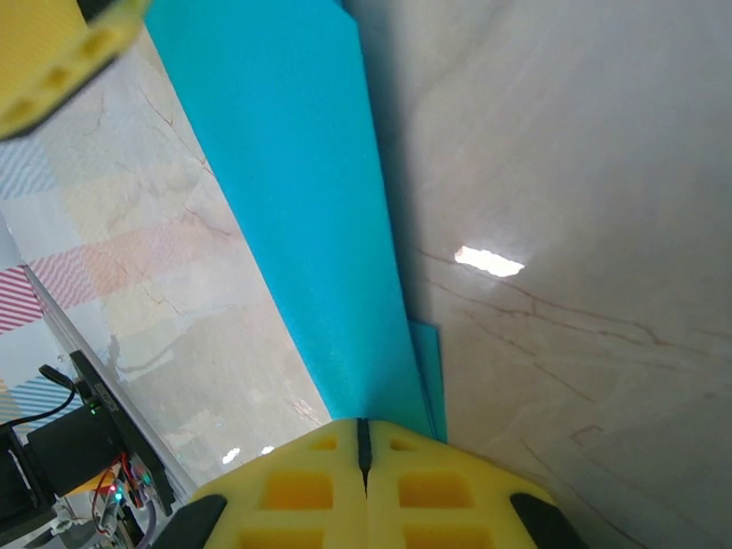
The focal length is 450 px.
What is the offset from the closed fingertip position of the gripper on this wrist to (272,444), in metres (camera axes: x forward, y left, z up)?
(0.051, 0.030, -0.019)

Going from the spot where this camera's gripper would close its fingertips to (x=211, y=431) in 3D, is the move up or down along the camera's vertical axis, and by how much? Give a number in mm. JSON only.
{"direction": "down", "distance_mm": 33}

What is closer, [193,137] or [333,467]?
[333,467]

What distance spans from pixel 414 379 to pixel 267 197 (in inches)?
1.71

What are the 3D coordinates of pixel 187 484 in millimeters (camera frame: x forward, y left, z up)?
(297, 116, -139)

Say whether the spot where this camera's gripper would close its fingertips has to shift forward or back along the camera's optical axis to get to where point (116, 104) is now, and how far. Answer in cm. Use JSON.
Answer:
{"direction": "forward", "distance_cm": 3.6}

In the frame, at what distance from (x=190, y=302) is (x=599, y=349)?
128 mm

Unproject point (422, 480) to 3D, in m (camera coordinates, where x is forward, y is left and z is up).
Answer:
(0.070, -0.010, -0.032)

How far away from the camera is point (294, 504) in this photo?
7.2 centimetres

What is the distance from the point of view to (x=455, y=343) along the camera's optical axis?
0.221ft

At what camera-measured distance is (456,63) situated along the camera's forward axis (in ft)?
0.165

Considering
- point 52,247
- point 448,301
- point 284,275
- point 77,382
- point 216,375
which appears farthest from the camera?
point 77,382

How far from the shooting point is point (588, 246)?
4.7 cm

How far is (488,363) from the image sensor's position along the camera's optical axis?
0.210 ft

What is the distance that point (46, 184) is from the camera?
25.0cm

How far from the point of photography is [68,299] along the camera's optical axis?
0.373 m

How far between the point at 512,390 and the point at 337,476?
0.096 feet

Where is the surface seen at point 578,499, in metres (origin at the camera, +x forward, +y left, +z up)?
(0.062, -0.030, -0.031)

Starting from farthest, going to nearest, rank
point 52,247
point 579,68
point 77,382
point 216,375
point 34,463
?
point 77,382 → point 34,463 → point 52,247 → point 216,375 → point 579,68

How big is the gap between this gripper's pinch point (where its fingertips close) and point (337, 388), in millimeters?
13

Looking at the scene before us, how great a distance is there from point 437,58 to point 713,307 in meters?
0.038

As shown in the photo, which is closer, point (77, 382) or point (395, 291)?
point (395, 291)

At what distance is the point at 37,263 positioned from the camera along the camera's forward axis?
1.450 ft

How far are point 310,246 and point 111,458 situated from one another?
0.409m

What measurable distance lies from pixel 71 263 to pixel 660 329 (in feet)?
1.074

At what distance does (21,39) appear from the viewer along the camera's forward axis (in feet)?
0.268

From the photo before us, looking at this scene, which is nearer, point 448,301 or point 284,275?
point 448,301
